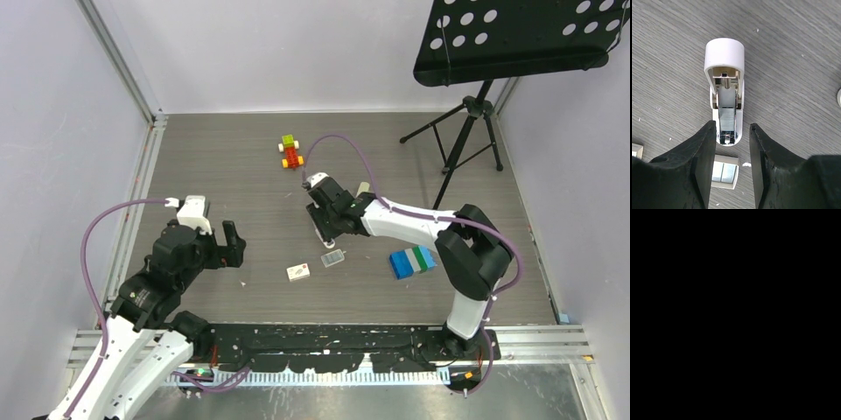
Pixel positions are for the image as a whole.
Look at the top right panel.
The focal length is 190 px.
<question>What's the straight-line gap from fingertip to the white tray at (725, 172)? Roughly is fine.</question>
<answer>about 7 centimeters</answer>
